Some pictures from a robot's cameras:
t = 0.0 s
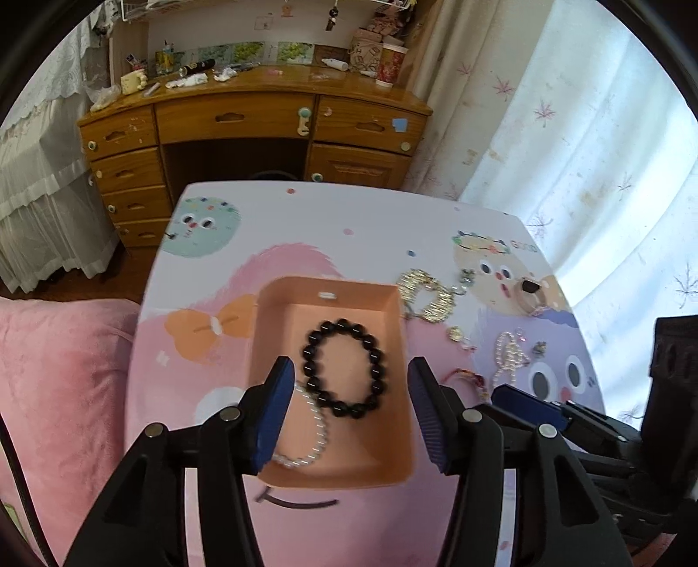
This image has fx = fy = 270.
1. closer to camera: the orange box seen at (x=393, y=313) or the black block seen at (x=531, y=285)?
The orange box.
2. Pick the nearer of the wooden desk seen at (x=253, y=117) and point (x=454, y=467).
Point (x=454, y=467).
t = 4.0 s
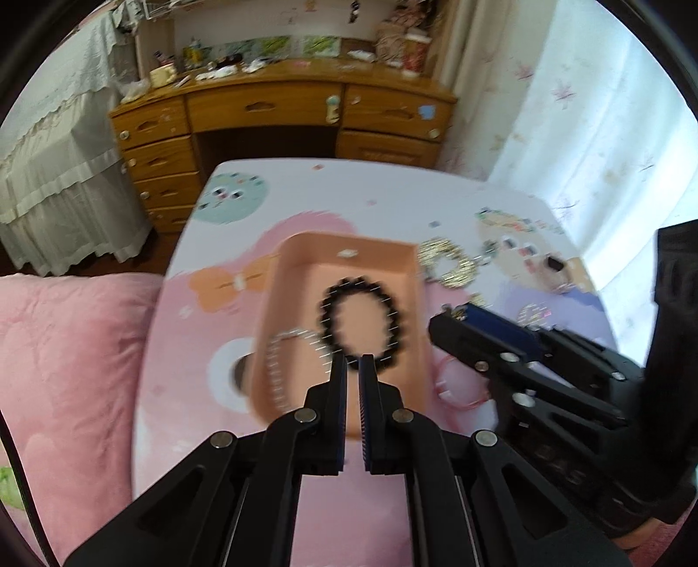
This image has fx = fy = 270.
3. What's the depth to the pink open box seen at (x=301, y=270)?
Roughly 27.2 cm.
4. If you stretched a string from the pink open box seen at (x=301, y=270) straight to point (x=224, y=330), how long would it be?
Roughly 9.8 cm.
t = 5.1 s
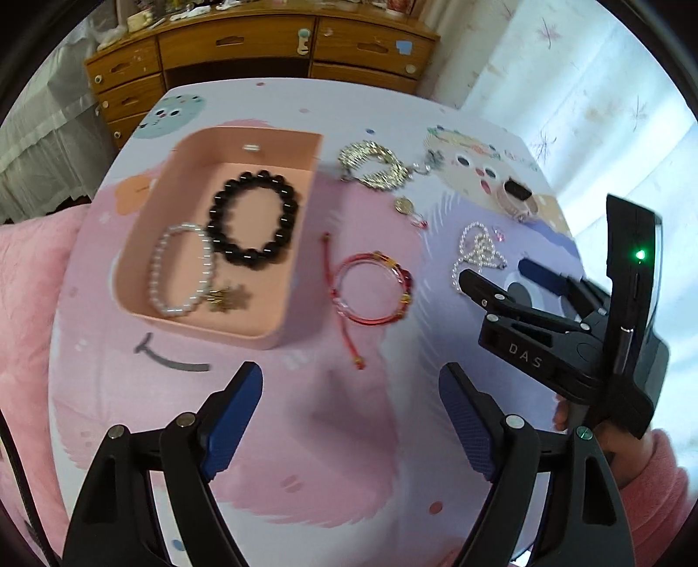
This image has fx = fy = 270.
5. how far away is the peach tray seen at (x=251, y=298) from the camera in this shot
Roughly 18.8 cm.
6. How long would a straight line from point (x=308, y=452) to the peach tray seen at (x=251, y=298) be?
Roughly 11.7 cm.
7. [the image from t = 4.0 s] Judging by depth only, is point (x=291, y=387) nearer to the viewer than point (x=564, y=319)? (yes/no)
Yes.
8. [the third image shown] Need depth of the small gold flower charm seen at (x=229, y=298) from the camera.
Roughly 18.4 cm.
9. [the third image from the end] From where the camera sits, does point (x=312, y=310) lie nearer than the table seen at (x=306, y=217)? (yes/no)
Yes.
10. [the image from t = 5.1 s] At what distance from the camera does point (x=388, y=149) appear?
Roughly 27.5 cm.
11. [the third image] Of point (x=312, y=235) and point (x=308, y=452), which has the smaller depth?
Point (x=308, y=452).
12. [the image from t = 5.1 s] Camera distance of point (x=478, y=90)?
Roughly 37.9 cm.
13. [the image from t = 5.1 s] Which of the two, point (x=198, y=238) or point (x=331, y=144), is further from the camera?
Point (x=331, y=144).
